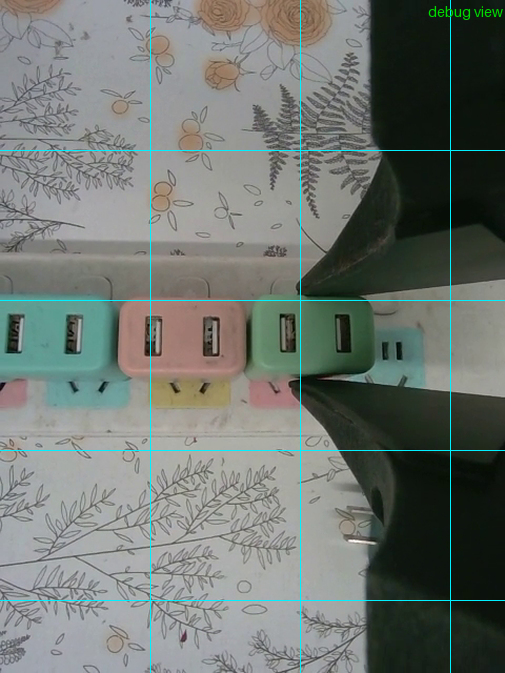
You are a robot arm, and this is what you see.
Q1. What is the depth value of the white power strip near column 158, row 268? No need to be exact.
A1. 18 cm

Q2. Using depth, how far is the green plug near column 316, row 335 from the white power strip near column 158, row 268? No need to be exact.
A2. 8 cm

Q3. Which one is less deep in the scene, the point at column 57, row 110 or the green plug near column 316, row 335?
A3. the green plug near column 316, row 335

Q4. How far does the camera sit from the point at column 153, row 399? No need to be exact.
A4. 17 cm

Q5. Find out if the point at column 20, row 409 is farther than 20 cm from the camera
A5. no

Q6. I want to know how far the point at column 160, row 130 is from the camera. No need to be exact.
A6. 22 cm

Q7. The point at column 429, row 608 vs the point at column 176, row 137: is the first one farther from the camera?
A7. no

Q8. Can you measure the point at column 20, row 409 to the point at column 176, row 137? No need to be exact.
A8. 15 cm

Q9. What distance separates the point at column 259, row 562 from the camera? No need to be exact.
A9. 19 cm

